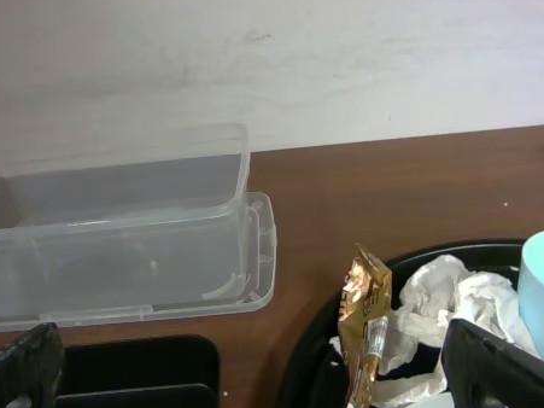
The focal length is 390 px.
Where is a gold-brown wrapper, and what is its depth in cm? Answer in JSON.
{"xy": [367, 292], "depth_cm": 27.5}
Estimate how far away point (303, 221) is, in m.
0.445
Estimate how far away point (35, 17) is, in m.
0.548
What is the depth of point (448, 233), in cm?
39.4
